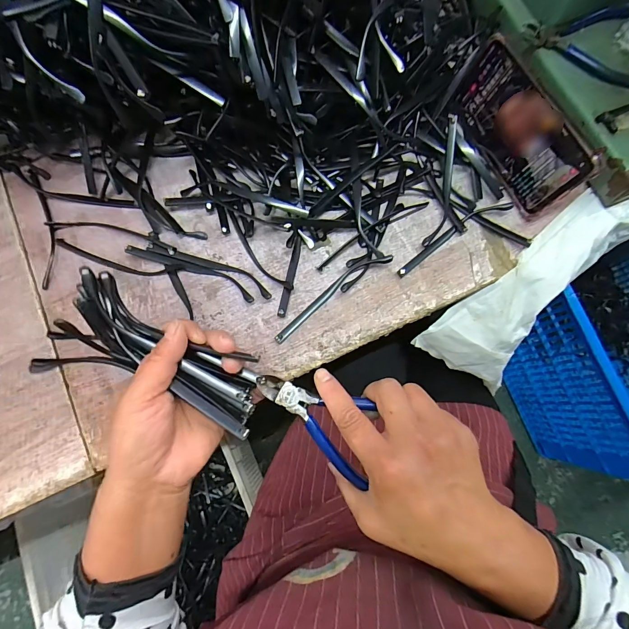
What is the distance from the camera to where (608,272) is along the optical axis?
1103 mm

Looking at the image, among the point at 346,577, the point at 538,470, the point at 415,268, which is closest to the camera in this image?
the point at 346,577

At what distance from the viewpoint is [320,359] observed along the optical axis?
347 mm

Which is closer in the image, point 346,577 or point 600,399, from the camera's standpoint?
point 346,577

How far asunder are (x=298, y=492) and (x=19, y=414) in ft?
0.922

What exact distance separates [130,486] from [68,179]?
13.60 inches

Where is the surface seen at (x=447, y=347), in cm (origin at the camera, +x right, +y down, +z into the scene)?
(15.3, 3.7, 41.3)

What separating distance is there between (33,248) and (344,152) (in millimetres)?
341

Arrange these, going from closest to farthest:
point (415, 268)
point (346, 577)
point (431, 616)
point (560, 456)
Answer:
point (431, 616) < point (346, 577) < point (415, 268) < point (560, 456)

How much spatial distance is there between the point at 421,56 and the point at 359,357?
1.056ft

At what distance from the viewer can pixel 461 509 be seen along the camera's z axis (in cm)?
21.7

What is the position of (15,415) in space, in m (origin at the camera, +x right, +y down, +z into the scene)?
(-0.281, 0.095, 0.339)

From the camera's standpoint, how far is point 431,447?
0.222 metres

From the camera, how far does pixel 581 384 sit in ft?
2.520

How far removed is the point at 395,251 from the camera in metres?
0.373

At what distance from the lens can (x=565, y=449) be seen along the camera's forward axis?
899mm

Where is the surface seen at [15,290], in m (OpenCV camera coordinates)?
(-0.302, -0.024, 0.365)

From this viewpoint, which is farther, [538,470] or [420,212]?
[538,470]

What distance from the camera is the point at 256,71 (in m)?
0.293

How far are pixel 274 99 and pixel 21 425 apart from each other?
378 millimetres

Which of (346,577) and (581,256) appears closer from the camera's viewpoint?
(346,577)

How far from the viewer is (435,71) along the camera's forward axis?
15.10 inches

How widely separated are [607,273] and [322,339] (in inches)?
46.16
